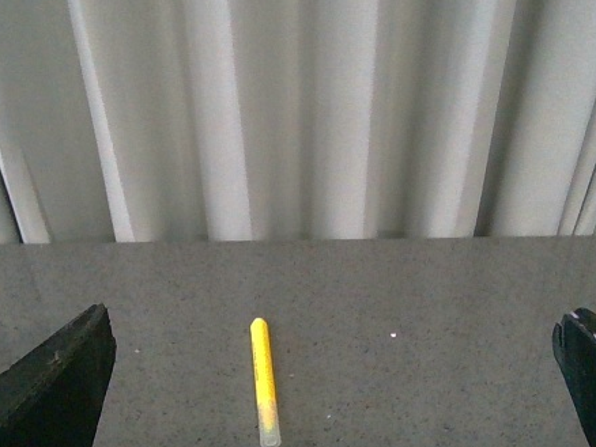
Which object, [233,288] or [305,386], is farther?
[233,288]

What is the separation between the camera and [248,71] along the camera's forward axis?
56.6 centimetres

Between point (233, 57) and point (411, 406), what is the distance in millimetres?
369

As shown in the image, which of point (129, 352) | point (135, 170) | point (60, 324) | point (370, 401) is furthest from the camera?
point (135, 170)

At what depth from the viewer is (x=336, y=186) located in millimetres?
654

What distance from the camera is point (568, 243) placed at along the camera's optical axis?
2.157 ft

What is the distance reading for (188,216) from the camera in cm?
70.8

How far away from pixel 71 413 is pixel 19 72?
0.575 meters

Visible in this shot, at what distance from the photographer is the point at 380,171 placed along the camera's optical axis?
0.646 metres

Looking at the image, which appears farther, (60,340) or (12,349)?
(12,349)

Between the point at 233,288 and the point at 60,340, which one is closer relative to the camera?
the point at 60,340

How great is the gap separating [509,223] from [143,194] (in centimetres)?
45.5

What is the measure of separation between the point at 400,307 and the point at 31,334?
1.199 feet

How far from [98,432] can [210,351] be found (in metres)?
0.118

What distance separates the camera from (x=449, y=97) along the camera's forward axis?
600mm

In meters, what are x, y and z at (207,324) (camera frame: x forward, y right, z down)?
(0.535, -0.089, 0.099)

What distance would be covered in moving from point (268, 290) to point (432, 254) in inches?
7.85

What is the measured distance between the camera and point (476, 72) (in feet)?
1.835

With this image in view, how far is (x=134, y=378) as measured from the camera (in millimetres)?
472

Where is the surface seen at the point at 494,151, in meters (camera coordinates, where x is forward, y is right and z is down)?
(0.666, 0.240, -0.089)

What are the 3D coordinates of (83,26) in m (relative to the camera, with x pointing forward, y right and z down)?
(0.509, -0.208, -0.191)

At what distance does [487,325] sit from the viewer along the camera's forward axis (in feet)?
1.756

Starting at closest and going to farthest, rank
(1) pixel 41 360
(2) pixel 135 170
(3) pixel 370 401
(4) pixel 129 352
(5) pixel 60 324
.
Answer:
(1) pixel 41 360 < (3) pixel 370 401 < (4) pixel 129 352 < (5) pixel 60 324 < (2) pixel 135 170
